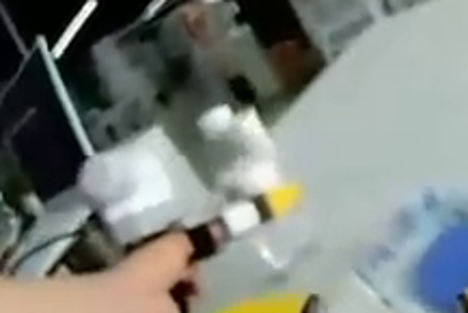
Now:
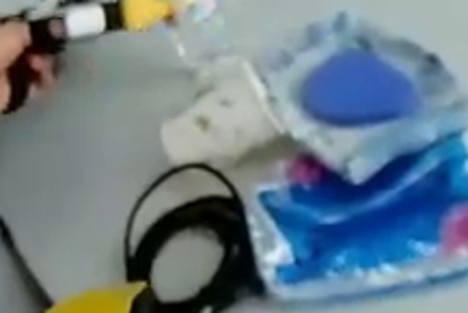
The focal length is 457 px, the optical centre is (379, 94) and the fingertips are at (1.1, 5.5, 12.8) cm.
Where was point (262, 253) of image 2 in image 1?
out of view
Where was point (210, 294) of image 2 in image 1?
out of view
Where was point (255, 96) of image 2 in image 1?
[372, 306]
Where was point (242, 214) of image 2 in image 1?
out of view
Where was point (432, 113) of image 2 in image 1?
out of view
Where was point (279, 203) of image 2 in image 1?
out of view
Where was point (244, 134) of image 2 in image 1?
out of view
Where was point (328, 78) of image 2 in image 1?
[440, 264]
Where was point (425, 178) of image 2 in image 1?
out of view
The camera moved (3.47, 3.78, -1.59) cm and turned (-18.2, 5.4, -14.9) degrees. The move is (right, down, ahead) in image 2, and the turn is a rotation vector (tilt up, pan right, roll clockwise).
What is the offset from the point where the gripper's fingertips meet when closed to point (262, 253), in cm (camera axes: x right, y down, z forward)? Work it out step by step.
In image 1: out of view, so can't triangulate
Depth by eye ≈ 23.9 cm
Right of the camera ≈ -6.5 cm
Down from the camera ≈ 8.9 cm
Offset = (right, down, depth) − fingertips = (-6.5, 8.9, 23.9) − (1.1, 5.5, 12.8) = (-7.6, 3.4, 11.1) cm
Between the fingers? no
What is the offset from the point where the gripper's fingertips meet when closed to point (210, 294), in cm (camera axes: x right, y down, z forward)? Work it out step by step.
In image 1: out of view, so can't triangulate
Depth by eye ≈ 23.1 cm
Right of the camera ≈ -9.7 cm
Down from the camera ≈ 11.4 cm
Offset = (right, down, depth) − fingertips = (-9.7, 11.4, 23.1) − (1.1, 5.5, 12.8) = (-10.8, 5.9, 10.3) cm
Between the fingers? no
